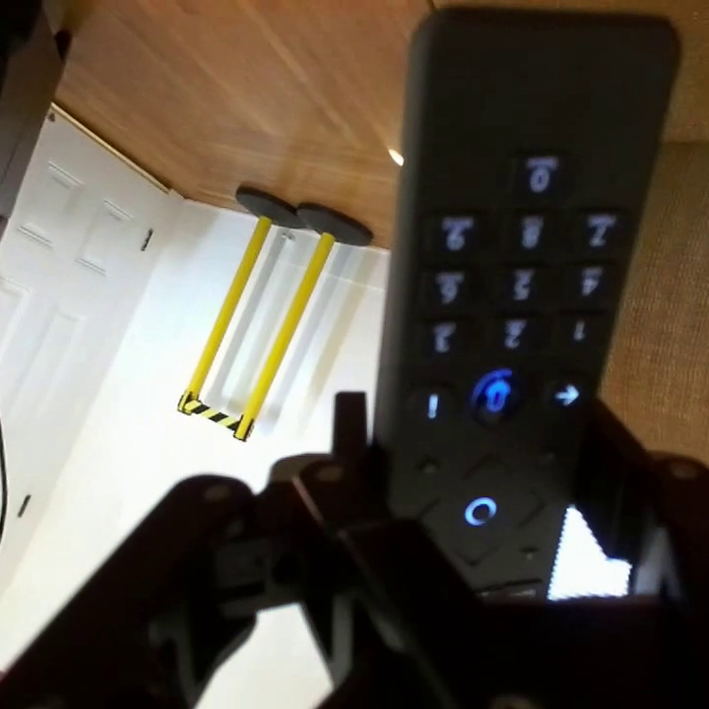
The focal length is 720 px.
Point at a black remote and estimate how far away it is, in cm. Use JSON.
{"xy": [540, 87], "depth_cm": 11.6}
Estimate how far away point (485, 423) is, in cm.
14.1
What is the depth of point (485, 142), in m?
0.119
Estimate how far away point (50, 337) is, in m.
3.324
